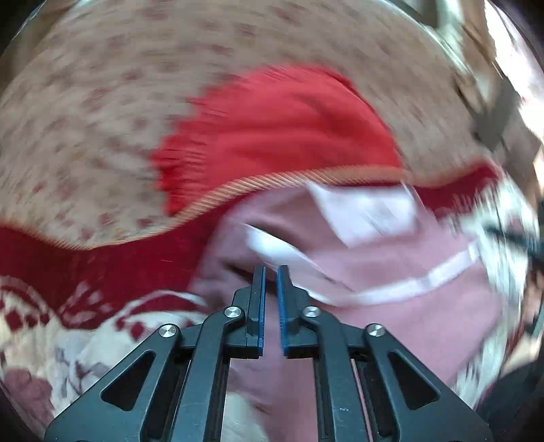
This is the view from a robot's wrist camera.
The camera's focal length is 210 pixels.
(1) I'd like to know the distance between the red frilled cushion located at (279, 129) and the point at (180, 64). Tell me briefly.
Solution: Looks like 22.5 centimeters.
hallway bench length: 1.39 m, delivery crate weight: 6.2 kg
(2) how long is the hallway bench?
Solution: the hallway bench is 1.39 m long.
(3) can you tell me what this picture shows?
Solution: a black gripper is pointing at a crumpled mauve cloth with white patches, with red and cream patterned fabric and a bright red ruffled piece behind it.
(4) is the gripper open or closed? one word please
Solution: closed
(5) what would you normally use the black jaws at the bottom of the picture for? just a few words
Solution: gripping and picking things up
